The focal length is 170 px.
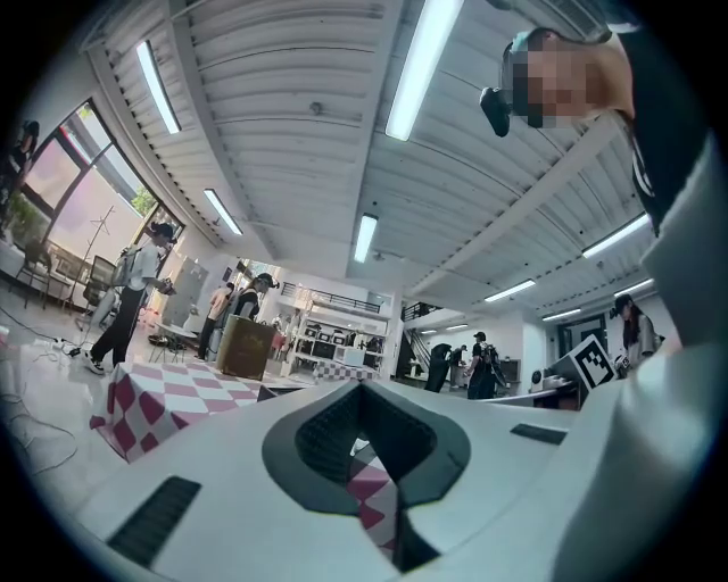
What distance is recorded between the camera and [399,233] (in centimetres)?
278.5

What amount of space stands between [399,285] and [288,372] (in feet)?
10.624

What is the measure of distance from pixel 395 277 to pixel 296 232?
8.274ft

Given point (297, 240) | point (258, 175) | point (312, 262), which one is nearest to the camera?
point (258, 175)

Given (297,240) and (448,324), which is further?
(448,324)

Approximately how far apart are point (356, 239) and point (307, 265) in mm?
1812

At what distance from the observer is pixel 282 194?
92.32 inches

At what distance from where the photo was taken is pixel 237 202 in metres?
2.299

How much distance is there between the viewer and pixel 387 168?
5.724ft

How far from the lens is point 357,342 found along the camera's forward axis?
2.617m

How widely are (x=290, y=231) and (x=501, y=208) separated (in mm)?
3536

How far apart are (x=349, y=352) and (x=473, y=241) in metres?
2.570

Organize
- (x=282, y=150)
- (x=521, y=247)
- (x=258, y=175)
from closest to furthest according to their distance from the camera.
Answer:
(x=282, y=150)
(x=258, y=175)
(x=521, y=247)

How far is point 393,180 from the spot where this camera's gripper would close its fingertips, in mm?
2281

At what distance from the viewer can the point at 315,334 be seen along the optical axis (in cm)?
354.3

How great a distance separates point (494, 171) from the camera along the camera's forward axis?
138.7 cm

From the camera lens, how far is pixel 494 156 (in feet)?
4.081

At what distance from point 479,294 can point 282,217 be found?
4.951 meters

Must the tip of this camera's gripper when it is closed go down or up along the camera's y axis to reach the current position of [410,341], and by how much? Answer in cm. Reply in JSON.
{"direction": "down", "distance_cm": 143.1}

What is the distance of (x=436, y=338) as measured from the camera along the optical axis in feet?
16.430

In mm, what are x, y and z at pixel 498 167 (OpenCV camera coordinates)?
(1440, -1323, 1332)

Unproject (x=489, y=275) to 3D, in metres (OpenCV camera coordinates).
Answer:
(2.713, -0.316, 3.257)

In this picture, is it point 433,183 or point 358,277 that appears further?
point 358,277

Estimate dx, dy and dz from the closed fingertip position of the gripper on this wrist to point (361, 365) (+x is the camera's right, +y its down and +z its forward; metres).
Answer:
(-0.062, 1.022, 2.217)

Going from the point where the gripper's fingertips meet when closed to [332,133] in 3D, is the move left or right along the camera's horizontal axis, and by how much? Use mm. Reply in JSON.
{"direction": "left", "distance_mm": 347}

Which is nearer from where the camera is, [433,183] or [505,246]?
[433,183]

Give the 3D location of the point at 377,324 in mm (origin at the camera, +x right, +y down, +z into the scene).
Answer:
(298, 850, 4164)
